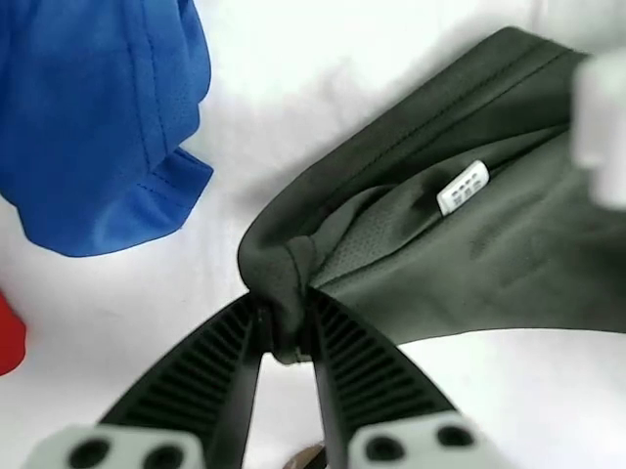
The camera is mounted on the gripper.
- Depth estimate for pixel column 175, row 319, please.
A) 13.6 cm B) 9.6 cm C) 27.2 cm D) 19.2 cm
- D) 19.2 cm
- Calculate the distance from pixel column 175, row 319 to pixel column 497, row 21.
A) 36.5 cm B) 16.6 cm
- B) 16.6 cm
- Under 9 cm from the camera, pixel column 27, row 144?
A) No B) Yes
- A) No
